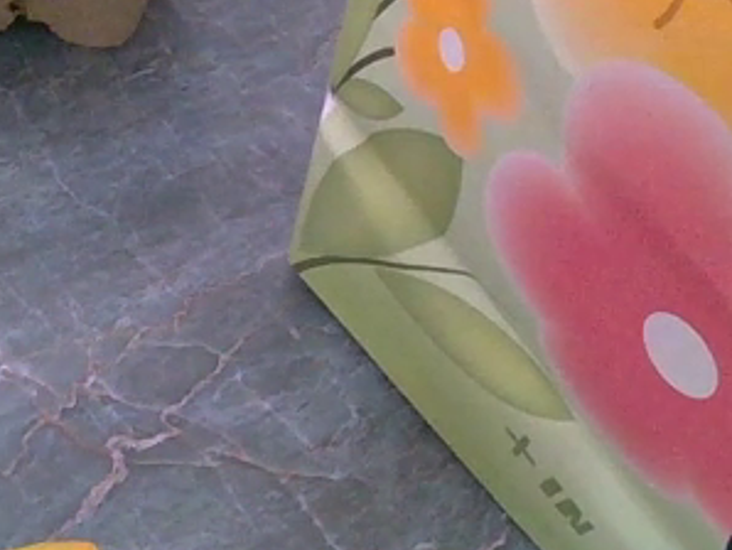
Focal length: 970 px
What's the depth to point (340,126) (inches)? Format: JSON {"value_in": 7.4}
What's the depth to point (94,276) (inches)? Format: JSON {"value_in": 8.6}
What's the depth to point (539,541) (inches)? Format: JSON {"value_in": 7.8}
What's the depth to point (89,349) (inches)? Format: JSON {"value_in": 8.2}
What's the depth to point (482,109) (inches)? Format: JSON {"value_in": 5.9}
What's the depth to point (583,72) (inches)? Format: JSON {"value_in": 5.0}
